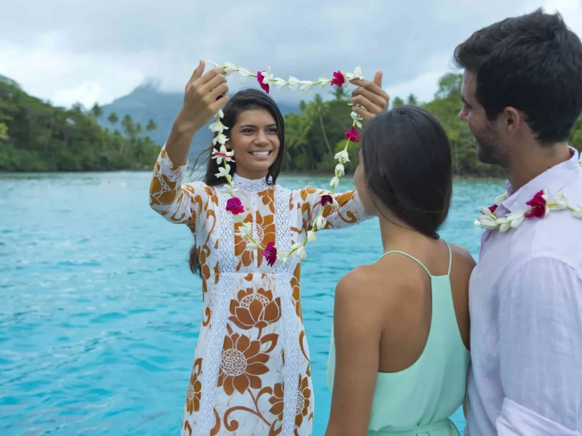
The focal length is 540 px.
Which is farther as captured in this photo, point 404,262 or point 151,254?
point 151,254

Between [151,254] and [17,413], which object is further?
[151,254]

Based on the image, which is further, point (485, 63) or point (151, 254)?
point (151, 254)

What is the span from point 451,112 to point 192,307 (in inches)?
1853

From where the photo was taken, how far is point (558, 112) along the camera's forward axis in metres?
1.16

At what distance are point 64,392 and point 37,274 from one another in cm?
461

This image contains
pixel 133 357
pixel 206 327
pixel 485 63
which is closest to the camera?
pixel 485 63

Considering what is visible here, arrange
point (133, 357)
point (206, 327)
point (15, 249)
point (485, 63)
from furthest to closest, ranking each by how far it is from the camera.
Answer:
point (15, 249), point (133, 357), point (206, 327), point (485, 63)

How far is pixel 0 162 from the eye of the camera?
160 feet

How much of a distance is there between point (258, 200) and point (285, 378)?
726 millimetres

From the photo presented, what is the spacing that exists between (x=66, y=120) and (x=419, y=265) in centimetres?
6465

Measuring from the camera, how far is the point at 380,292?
1167 millimetres

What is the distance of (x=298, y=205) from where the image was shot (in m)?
2.32

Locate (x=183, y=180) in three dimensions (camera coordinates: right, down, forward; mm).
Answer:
(-395, -139, 1976)

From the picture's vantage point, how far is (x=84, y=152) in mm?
60446

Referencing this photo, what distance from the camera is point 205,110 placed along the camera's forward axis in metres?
1.78

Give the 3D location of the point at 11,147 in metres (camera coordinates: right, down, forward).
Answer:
(-27.14, -6.89, 52.13)

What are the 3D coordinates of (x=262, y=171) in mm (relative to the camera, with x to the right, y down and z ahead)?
(-119, -198, 2280)

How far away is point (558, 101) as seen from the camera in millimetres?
1151

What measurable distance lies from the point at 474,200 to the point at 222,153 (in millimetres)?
21286

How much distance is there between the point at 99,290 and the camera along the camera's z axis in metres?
7.85

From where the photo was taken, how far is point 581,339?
102cm

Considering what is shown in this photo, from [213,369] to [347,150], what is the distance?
1008mm
